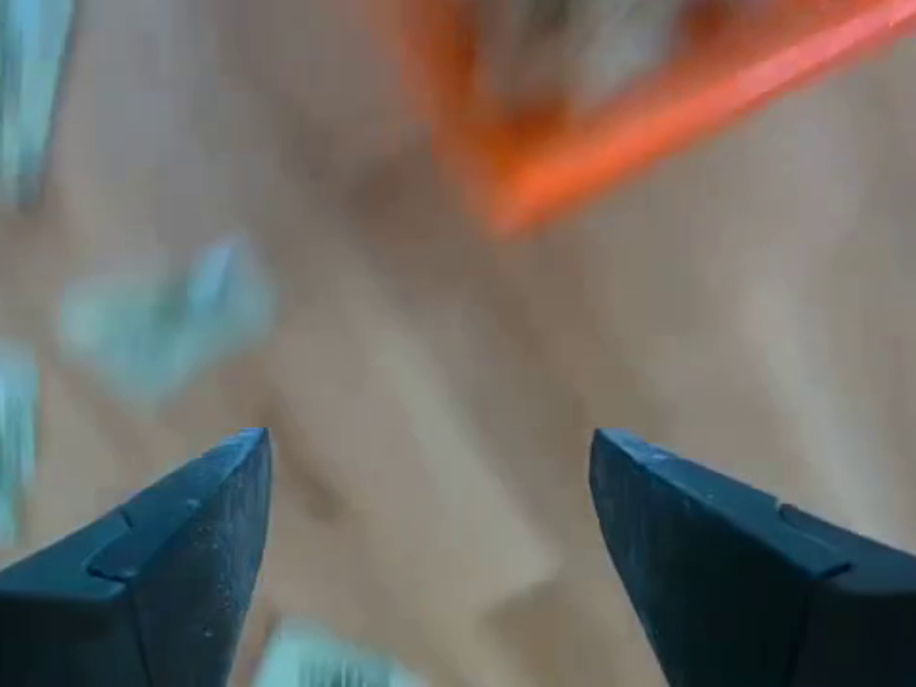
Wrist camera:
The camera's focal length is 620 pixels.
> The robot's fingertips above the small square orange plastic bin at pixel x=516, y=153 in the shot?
No.
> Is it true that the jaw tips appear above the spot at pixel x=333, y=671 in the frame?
Yes.
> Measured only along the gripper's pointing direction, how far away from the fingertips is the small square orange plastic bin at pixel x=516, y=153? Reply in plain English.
The forward offset of the small square orange plastic bin from the gripper's fingertips along the gripper's pointing direction is 7.9 cm.
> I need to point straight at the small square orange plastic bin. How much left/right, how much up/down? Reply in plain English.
In the plane perpendicular to the gripper's axis, the tool must move to align with the small square orange plastic bin by 2.6 cm right and 4.6 cm up.
